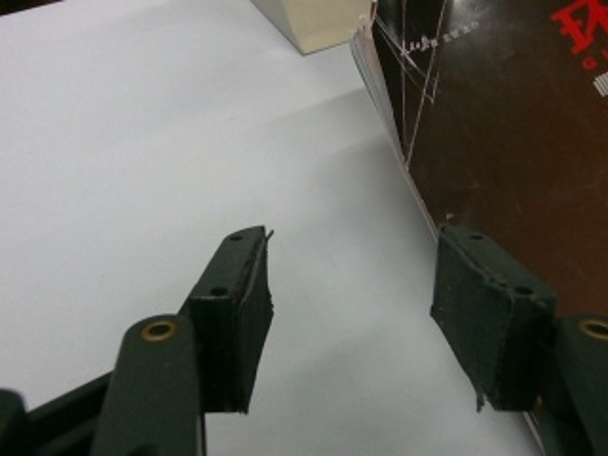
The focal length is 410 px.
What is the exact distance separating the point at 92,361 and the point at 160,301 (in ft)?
0.10

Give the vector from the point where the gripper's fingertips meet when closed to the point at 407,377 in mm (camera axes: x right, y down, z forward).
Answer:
(20, 41, 19)

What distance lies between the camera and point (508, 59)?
0.14m

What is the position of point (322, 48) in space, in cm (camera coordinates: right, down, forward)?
(1.1, -11.0, 25.3)

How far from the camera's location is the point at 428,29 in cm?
14.5

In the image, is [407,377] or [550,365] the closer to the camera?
[550,365]

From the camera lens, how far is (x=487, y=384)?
0.07 metres

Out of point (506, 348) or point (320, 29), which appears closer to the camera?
point (506, 348)

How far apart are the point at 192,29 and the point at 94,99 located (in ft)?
0.28

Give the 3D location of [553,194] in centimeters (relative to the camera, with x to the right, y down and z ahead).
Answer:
(8.4, -1.1, 13.5)

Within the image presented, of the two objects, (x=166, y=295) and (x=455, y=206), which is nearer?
(x=455, y=206)

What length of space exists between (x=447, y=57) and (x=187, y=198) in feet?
0.40

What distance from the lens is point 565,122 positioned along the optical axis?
5.37 inches

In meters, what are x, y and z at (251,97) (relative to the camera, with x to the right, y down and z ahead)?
(-0.029, -0.072, 0.229)

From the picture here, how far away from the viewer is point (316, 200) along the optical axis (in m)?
0.18

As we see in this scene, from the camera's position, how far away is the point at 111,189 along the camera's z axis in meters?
0.20

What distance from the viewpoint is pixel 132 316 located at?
155mm

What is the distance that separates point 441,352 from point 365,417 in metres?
0.03

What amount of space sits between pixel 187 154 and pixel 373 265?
109mm

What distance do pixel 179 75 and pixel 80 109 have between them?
0.06 m

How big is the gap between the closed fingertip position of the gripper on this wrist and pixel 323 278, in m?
0.04

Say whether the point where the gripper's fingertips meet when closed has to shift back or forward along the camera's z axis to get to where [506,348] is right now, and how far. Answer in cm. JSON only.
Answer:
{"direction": "back", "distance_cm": 4.3}

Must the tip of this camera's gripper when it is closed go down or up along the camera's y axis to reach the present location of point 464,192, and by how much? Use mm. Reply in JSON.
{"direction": "up", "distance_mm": 19}

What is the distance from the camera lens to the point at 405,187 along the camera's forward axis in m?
0.18

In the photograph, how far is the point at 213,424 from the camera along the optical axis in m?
0.13

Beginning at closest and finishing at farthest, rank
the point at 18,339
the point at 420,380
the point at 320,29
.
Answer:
the point at 420,380 → the point at 18,339 → the point at 320,29

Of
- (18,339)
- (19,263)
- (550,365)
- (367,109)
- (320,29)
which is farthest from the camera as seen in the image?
(320,29)
